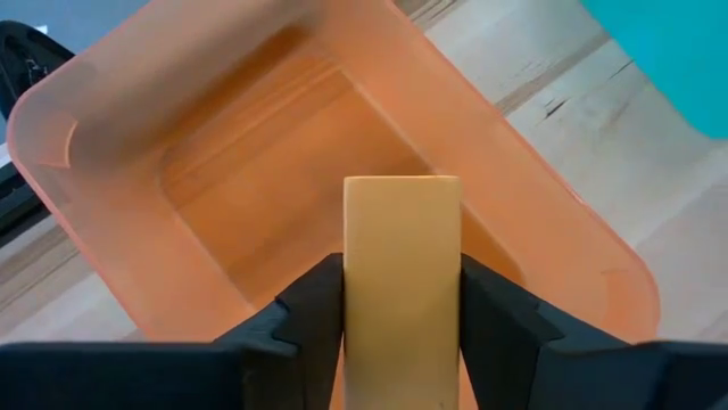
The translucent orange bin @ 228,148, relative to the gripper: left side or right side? Left
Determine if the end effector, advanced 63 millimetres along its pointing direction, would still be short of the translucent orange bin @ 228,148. Yep
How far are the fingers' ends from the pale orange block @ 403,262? Around 20 millimetres
